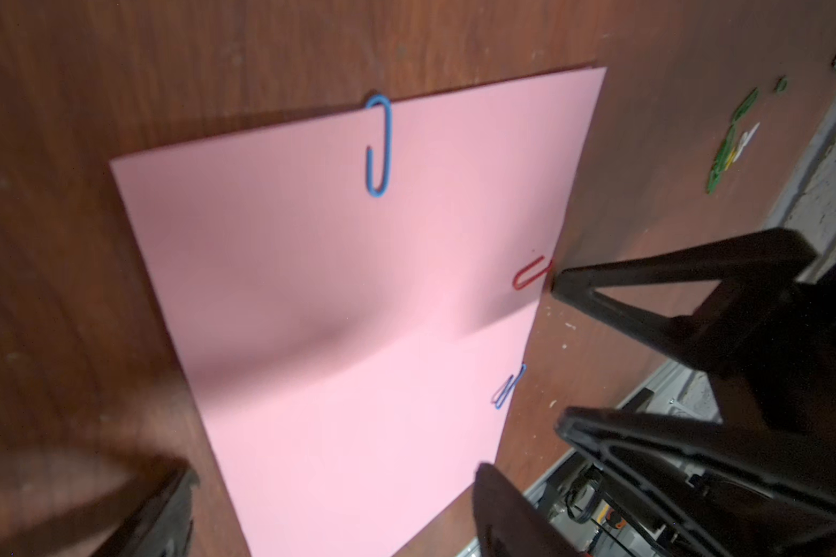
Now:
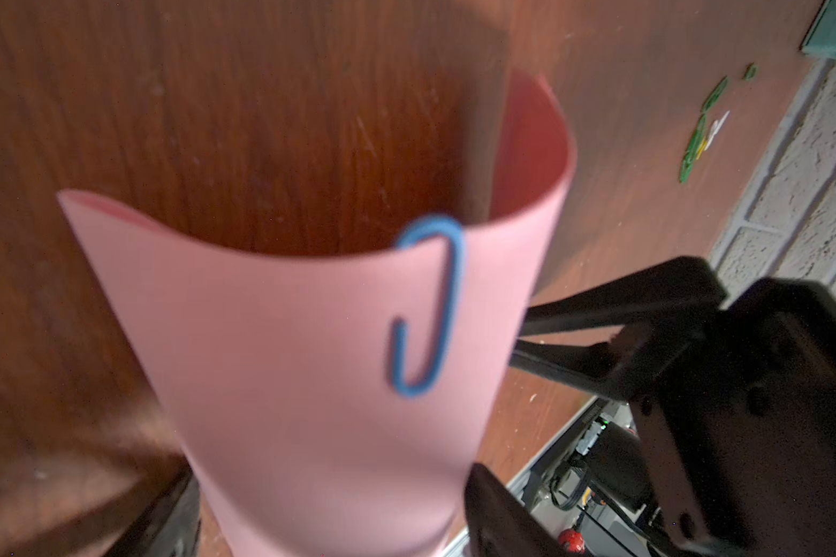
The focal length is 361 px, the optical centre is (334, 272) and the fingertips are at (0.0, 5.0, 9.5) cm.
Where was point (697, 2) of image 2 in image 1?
[730, 11]
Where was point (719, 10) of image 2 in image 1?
[752, 21]
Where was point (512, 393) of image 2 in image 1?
[532, 397]
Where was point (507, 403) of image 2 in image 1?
[527, 407]
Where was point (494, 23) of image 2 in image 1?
[535, 19]
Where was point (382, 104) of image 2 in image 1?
[430, 88]
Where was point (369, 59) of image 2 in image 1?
[421, 45]
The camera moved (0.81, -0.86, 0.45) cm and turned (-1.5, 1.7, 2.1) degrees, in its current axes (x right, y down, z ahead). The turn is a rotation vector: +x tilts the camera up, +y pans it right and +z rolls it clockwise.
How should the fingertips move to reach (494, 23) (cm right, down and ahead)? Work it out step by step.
Match in image 1: (535, 19)
Lens distortion: small, but non-square pixels can throw off triangulation
Depth by eye ≈ 9.2 cm
Right of the camera ≈ 4.1 cm
Down from the camera ≈ -6.0 cm
From the fingertips = (right, down, depth) − fingertips = (4.1, -6.0, 9.2) − (0.0, 5.0, 9.5) = (4.1, -11.0, -0.3) cm
Between the fingers? no
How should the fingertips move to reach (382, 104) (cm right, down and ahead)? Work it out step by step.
Match in image 1: (430, 88)
Lens distortion: small
Without the rotation = (430, 88) rotated by (1.5, -1.7, -2.1) degrees = (413, 74)
Parallax in x = 413 − 382 = 31 px
Pixels from centre = 413 − 334 = 79 px
Depth = (focal length × move right − pixels from centre × move ahead) ÷ parallax = (361 × 0.81 − 79 × 0.45) ÷ 31 = (292.41 − 35.55) ÷ 31 = 256.86 ÷ 31 = 8.3 cm
Right of the camera ≈ 1.1 cm
Down from the camera ≈ -3.6 cm
From the fingertips = (right, down, depth) − fingertips = (1.1, -3.6, 8.3) − (0.0, 5.0, 9.5) = (1.1, -8.6, -1.2) cm
Between the fingers? no
